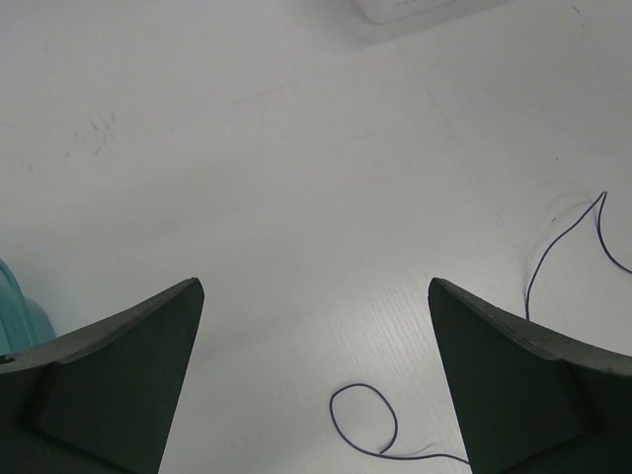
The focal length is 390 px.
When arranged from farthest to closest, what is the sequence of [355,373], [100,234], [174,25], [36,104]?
[174,25] → [36,104] → [100,234] → [355,373]

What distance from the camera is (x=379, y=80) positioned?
41.1 cm

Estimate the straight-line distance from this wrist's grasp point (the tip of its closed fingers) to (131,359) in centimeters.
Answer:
7.1

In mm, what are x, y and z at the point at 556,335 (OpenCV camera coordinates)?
(57, 22, 91)

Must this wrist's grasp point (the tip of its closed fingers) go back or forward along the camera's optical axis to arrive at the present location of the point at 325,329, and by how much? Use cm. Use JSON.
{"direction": "forward", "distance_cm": 18.6}

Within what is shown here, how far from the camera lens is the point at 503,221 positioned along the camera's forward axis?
0.368 meters

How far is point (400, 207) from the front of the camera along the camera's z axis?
0.369m

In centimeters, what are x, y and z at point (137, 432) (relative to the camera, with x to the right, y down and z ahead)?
(-4.7, 4.9, 9.9)

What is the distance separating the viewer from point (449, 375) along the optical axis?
0.129 meters

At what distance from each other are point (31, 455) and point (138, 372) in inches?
1.31

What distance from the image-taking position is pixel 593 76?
418 mm

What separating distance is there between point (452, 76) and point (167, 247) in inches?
13.47

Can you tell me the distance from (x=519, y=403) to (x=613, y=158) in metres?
0.417

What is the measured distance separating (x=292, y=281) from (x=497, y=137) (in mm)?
255

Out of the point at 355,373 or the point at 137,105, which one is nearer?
the point at 355,373

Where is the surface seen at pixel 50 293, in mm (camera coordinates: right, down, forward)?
(-237, 45, 339)

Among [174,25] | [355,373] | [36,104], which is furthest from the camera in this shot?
[174,25]

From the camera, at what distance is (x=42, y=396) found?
65mm

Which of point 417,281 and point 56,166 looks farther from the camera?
point 56,166

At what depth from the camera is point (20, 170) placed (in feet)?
1.228

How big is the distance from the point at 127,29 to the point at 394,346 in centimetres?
43.8

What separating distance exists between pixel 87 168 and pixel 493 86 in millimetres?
425

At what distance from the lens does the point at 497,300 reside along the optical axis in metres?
0.346

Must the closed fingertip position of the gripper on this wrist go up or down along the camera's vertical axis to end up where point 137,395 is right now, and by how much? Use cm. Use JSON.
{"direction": "down", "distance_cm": 2.2}

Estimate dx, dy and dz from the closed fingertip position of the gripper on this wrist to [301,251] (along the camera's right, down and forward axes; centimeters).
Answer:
(-1.4, -1.0, 20.6)

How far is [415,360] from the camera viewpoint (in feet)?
1.081

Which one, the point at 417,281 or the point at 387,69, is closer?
the point at 417,281
